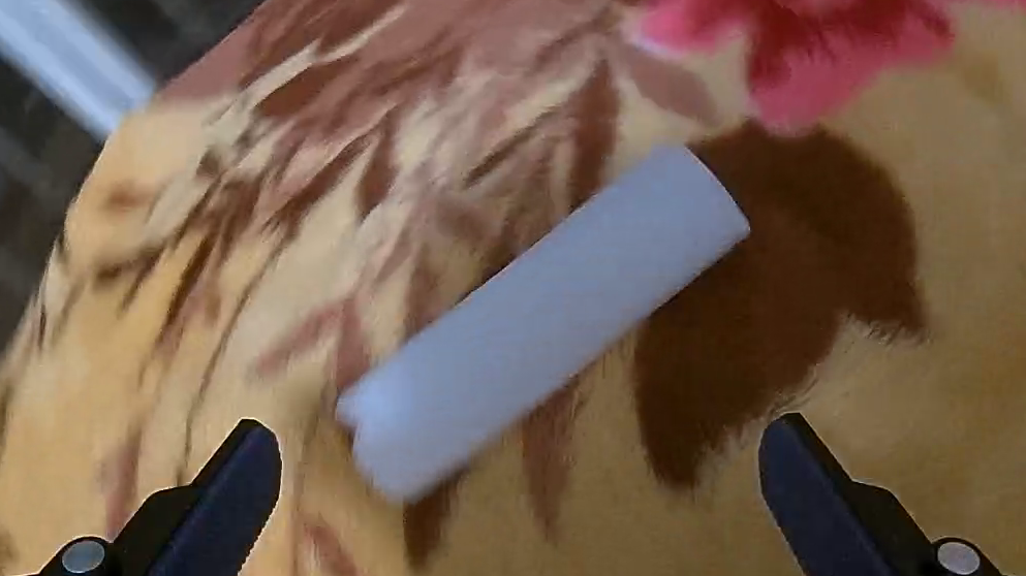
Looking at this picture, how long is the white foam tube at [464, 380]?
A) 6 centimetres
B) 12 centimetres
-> B) 12 centimetres
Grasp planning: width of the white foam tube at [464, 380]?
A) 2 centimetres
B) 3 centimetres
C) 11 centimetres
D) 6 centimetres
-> B) 3 centimetres
